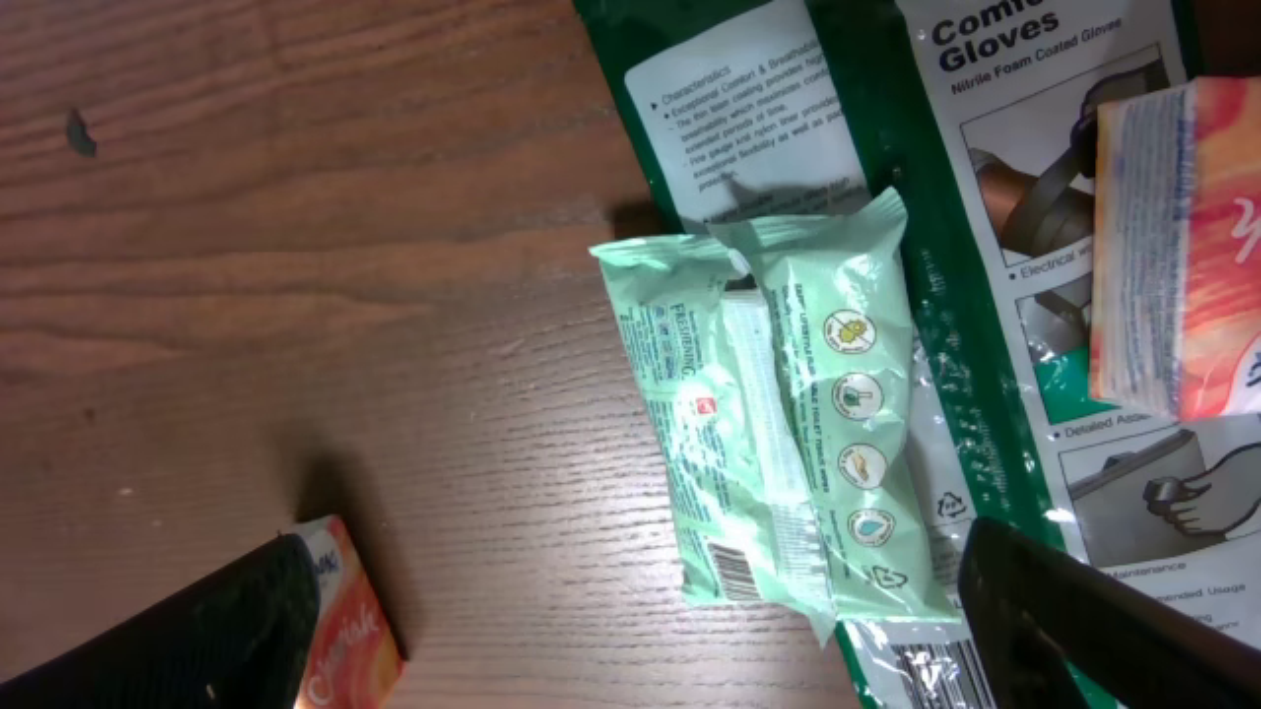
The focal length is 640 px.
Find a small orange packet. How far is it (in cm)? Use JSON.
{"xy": [339, 635], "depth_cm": 22.7}
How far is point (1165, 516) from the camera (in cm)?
17.5
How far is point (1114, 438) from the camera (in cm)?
17.1
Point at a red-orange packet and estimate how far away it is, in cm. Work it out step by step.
Location: (1177, 251)
Endpoints: (1175, 87), (1175, 418)
Apparent span = 418 - 87 = 331 px
Physical span ≈ 7.2 cm
Distance = focal length · physical span / apparent span = 640 · 7.2 / 331 = 13.9 cm
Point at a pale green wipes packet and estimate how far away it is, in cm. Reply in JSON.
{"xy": [783, 418], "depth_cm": 17.2}
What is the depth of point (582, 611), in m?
0.239
